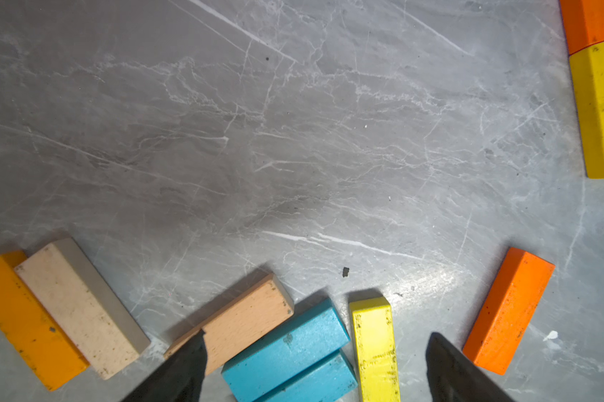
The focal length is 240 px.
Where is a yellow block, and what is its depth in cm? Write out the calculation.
Pixel: (372, 315)
Edge pixels: (358, 365), (396, 361)
Size in the image = √((396 - 358)² + (365 - 361)²) = 38 px
Actual size ≈ 2.8 cm
Depth = focal length × actual size / size in the image = 240 × 2.8 / 38 = 17.7 cm
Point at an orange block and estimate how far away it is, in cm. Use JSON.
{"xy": [523, 278], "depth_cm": 18.0}
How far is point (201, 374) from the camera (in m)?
0.088
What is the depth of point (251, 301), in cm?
16.4
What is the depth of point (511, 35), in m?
0.177
